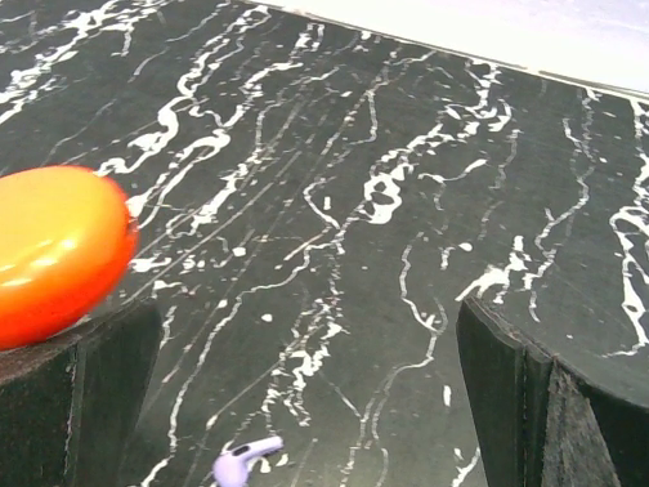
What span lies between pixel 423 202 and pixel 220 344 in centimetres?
15.4

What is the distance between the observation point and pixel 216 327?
0.898 feet

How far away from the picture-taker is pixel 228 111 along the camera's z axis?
0.383 metres

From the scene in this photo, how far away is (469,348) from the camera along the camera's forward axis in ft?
0.445

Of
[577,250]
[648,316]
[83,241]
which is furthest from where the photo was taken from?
[577,250]

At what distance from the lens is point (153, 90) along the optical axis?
15.73 inches

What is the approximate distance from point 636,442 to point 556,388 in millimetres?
22

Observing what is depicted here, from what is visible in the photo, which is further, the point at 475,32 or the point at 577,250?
the point at 475,32

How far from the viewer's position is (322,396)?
250 mm

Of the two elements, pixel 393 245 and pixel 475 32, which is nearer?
pixel 393 245

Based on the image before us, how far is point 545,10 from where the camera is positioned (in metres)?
0.402

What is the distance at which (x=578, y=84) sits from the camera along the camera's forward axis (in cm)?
40.1

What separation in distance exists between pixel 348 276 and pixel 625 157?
8.74 inches

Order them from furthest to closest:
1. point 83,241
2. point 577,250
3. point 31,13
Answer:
1. point 31,13
2. point 577,250
3. point 83,241

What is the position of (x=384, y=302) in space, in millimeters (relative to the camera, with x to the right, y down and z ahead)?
(34, 33, 282)

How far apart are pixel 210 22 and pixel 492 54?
0.251 meters

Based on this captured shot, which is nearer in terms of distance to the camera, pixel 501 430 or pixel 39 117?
pixel 501 430

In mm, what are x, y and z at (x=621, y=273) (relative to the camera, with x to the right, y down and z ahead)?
(175, 18, 292)

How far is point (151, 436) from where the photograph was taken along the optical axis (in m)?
0.240

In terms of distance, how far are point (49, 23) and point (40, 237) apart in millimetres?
453

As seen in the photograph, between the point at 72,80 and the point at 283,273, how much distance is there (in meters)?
0.258

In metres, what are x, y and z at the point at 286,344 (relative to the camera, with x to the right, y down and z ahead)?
(-0.020, 0.053, 0.267)

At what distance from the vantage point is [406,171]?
344 millimetres
